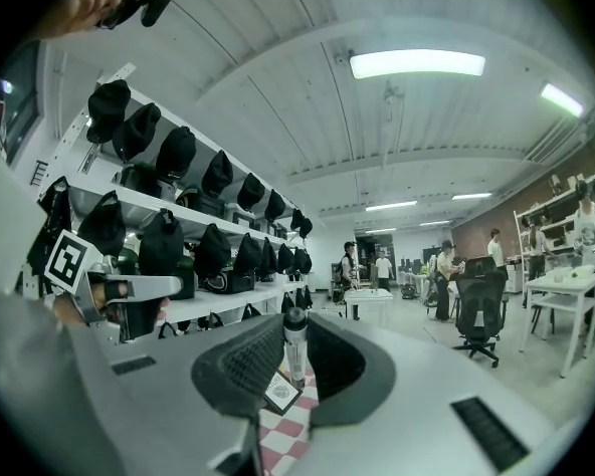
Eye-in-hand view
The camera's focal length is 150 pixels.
I want to know how far the spot at (209, 127) is from the camera. Reply in plain English.
4.8 ft or so.
Which is the closer of the two, the spot at (322, 218) or the spot at (318, 150)? Reply in plain English.
Going with the spot at (318, 150).
Which has more distance from the camera: the spot at (339, 193) or the spot at (338, 215)? Reply in plain English.
I'd go with the spot at (338, 215).
Given the spot at (319, 224) and the spot at (217, 109), return the one closer to the camera. Reply in plain English.
That's the spot at (217, 109).
I need the actual distance from the spot at (338, 215) to the spot at (209, 127), not the on-screen one. Reply in plain English.
Looks like 11.7 ft.
Calculate the distance from the spot at (339, 193) to the spot at (318, 150). Reply in plain English.
They're about 4.8 ft apart.
